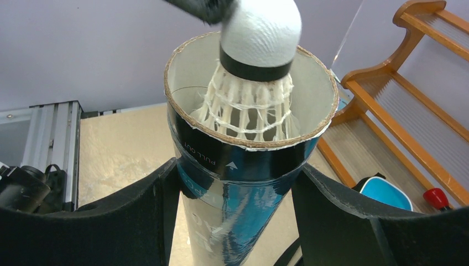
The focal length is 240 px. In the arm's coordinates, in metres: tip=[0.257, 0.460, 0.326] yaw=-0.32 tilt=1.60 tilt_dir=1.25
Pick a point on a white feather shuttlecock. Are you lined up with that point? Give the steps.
White feather shuttlecock: at (260, 33)
Where the gripper would land if lowered vertically: below the image
Gap right in the image ≈ -0.001 m
Gap up in the image ≈ -0.015 m (as if seen from straight overhead; perspective puts the point's pixel above the landing spot)
Image right, in the arm's axes = (cos(yaw), sin(yaw)) = (cos(-0.32), sin(-0.32)) = (0.949, -0.315)
Image up, in the arm's axes = (-sin(yaw), cos(yaw)) = (0.315, 0.949)
Move = gap right × image right + gap up × image up = -0.001 × (0.949, -0.315) + (-0.015) × (0.315, 0.949) = (-0.006, -0.014) m
Goal = tip + move = (0.257, 0.460) + (-0.006, -0.014) = (0.251, 0.446) m
Length of the move = √((-0.006)² + (-0.014)²) = 0.015 m
Lined up (within 0.02 m)? 0.015 < 0.02, so yes
